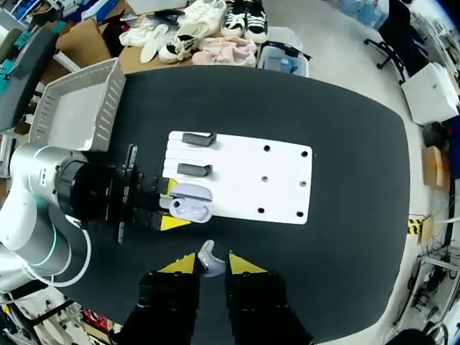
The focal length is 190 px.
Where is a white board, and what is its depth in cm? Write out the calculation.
Pixel: (258, 182)
Edges: (233, 217), (242, 137)
Size in the image = sqrt((242 - 233)^2 + (217 - 137)^2) = 81 px
Real size ≈ 15.7 cm
Distance from the camera = focal length * real size / size in the image = 190 * 15.7 / 81 = 36.8 cm
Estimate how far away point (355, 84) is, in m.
1.071
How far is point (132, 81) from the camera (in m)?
0.406
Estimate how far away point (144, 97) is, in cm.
39.7
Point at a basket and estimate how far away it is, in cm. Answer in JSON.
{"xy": [77, 105], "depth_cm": 42.4}
